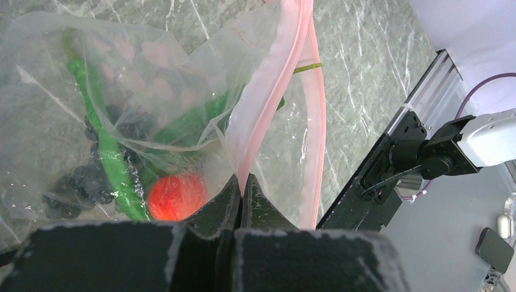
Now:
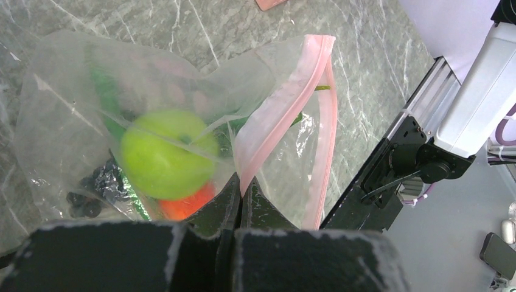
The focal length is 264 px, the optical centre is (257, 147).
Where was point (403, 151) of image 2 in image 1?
[404, 146]
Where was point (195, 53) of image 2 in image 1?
[190, 45]
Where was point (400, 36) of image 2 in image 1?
[403, 28]
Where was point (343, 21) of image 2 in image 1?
[345, 12]
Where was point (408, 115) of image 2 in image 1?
[409, 110]
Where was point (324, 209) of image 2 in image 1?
[323, 206]
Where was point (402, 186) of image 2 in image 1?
[399, 180]
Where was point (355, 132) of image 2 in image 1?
[355, 128]
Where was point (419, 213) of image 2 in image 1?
[417, 209]
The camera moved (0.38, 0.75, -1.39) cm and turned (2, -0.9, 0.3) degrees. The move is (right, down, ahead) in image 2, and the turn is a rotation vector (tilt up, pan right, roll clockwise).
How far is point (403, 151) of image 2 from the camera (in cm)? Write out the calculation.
Same point in image 1: (404, 146)
Lens distortion: small
With the camera's turn undone = (404, 146) rotated by (-2, 0.9, -0.3) degrees = (410, 154)
Shift in x = 410 - 403 = 7 px, too small to triangulate
Estimated depth: about 48.6 cm
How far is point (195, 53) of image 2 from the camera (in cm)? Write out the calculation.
Same point in image 1: (190, 45)
Lens distortion: small
With the camera's turn undone = (190, 45) rotated by (-2, 0.9, -0.3) degrees = (195, 56)
Shift in y = 56 - 53 = 3 px, too small to triangulate
Estimated depth: about 37.4 cm
